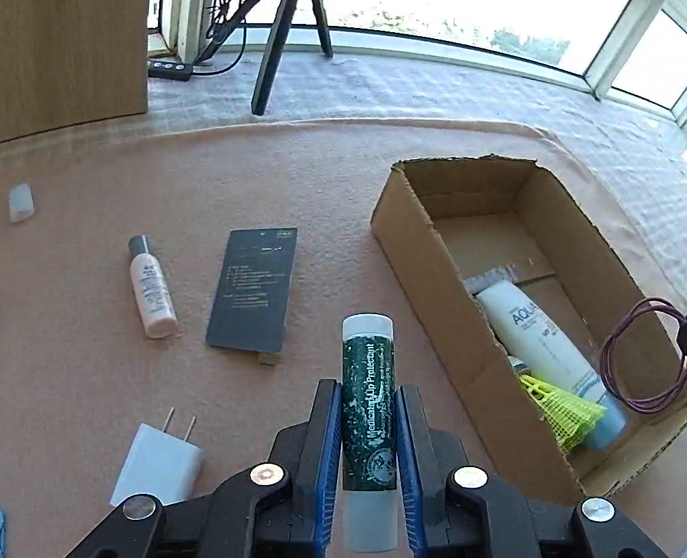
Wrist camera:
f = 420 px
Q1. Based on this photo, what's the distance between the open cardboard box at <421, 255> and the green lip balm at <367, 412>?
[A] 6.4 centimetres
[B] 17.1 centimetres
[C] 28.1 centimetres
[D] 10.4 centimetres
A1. B

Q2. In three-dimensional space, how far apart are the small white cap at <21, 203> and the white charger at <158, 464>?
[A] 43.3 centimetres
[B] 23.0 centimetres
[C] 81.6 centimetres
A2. B

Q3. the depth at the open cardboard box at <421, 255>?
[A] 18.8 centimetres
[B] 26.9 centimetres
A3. B

